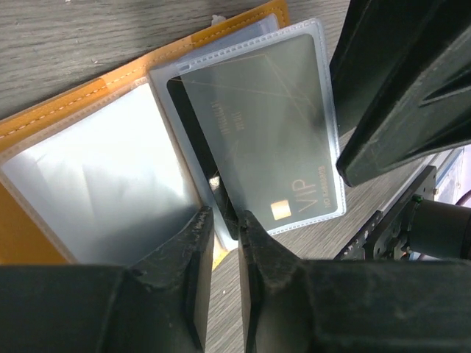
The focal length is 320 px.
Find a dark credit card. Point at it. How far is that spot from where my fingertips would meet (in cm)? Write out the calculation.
Where the fingertips would meet: pixel (224, 216), depth: about 14.9 cm
Dark credit card: pixel (248, 101), depth: about 12.0 cm
Ahead = object depth - fingertip depth = 12.0 - 14.9 = -2.9 cm
Right of the fingertips: about 1.0 cm
Down from the fingertips: about -4.7 cm
Straight-line distance = sqrt(ahead^2 + right^2 + down^2) = sqrt((-2.9)^2 + 1.0^2 + (-4.7)^2) = 5.6 cm
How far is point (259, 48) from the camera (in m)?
0.11
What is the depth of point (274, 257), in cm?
8.7
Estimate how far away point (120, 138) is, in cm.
11.3
